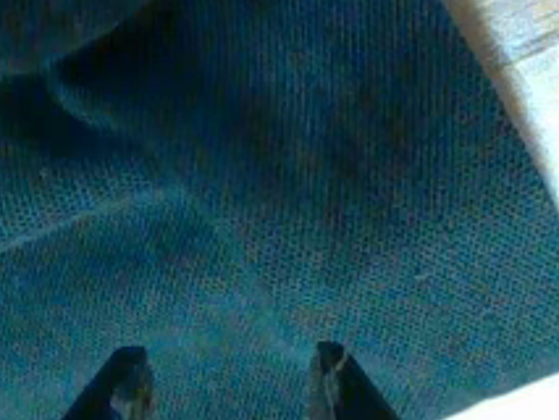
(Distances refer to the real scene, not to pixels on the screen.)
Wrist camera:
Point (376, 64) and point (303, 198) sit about 0.022 meters from each other.
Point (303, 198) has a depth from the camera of 0.123 meters.
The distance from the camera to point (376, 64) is 0.115 meters.
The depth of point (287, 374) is 0.146 meters.
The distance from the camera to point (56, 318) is 0.137 meters.
